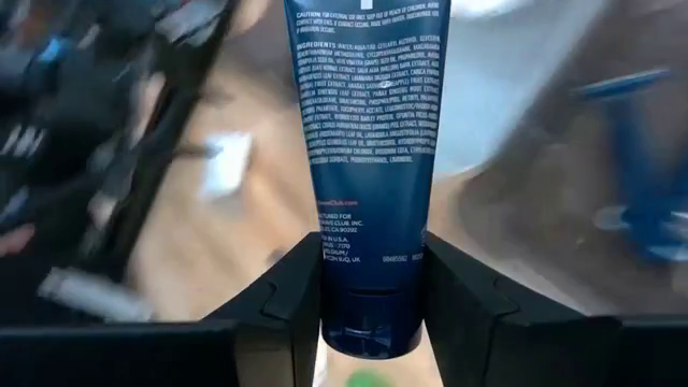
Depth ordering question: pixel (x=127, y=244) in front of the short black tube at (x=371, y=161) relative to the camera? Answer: no
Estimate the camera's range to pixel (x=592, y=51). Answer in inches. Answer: 8.9 inches
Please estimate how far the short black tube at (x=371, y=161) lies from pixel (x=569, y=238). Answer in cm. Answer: 21.5 centimeters
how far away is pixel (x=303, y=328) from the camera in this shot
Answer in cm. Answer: 6.8 centimeters
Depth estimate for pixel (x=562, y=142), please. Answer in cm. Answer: 24.2 centimeters
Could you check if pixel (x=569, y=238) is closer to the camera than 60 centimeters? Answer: yes
